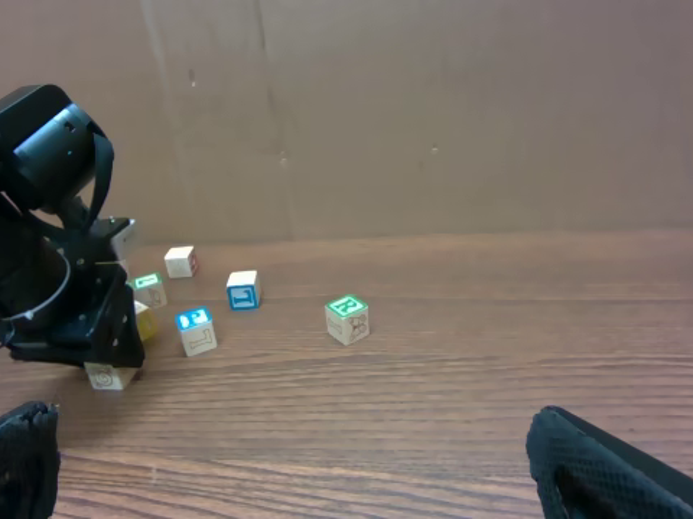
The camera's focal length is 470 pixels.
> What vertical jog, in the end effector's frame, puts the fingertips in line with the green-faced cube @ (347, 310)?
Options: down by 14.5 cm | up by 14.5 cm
down by 14.5 cm
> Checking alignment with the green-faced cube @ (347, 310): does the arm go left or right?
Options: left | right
right
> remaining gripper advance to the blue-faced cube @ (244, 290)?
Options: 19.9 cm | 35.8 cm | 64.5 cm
35.8 cm
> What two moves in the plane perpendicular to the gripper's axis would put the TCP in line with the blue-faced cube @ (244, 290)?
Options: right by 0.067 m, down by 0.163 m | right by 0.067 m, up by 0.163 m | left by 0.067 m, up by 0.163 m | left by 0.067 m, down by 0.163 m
left by 0.067 m, down by 0.163 m
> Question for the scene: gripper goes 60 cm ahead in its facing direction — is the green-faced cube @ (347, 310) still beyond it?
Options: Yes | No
No
